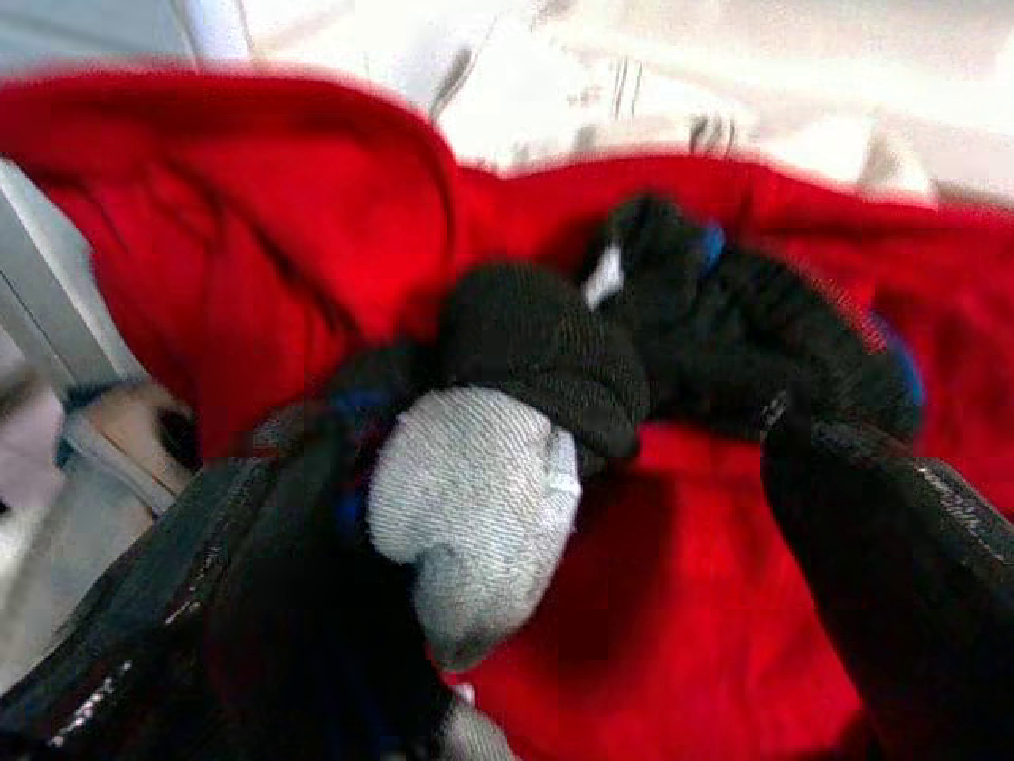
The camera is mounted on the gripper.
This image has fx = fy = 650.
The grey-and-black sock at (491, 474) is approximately 3 cm in width.
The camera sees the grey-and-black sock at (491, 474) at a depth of 8 cm.
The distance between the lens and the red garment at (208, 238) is 14 cm.
